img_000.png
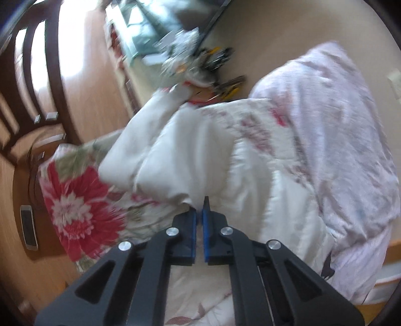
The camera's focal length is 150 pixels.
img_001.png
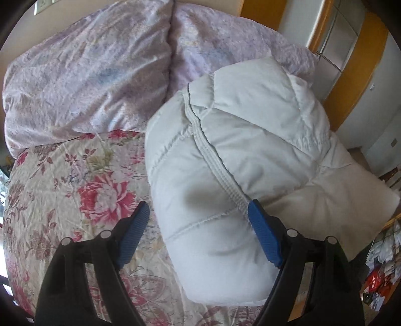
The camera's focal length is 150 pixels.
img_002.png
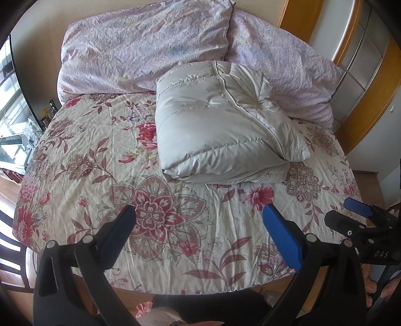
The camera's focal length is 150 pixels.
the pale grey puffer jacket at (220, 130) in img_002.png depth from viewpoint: 21.2cm
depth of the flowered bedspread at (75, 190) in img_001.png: 24.2cm
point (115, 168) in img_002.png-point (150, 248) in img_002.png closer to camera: Point (150, 248) in img_002.png
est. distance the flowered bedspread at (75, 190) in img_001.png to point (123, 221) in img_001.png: 26.6cm
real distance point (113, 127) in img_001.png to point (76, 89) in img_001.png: 14.3cm
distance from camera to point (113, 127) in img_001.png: 32.3cm
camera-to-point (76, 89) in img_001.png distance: 24.4cm
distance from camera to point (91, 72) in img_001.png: 23.7cm
